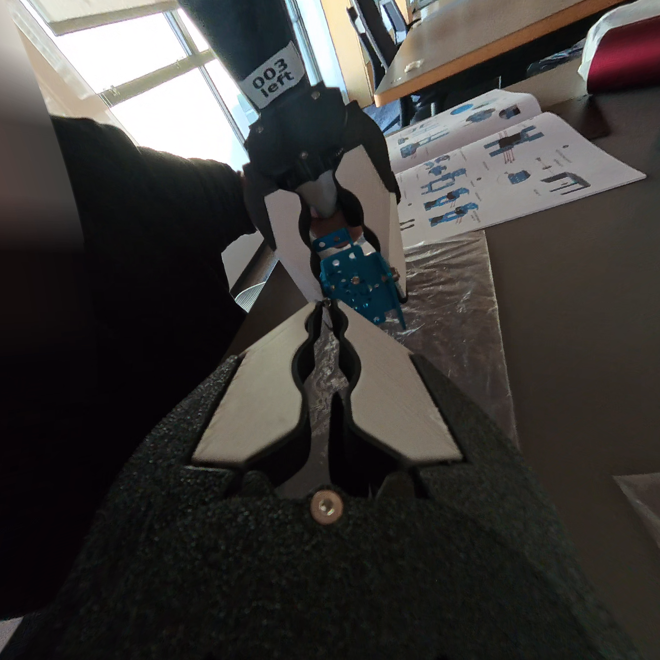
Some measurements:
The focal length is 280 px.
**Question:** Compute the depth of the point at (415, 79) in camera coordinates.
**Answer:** It's about 31.6 inches away.

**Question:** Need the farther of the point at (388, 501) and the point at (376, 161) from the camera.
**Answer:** Farther: the point at (376, 161)

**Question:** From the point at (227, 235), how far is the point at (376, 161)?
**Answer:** Straight line: 11.9 inches.

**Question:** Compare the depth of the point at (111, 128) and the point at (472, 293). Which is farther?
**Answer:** Farther: the point at (111, 128)

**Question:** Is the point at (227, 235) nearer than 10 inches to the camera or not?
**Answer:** no

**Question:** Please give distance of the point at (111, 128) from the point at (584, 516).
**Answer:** Just about 19.9 inches.

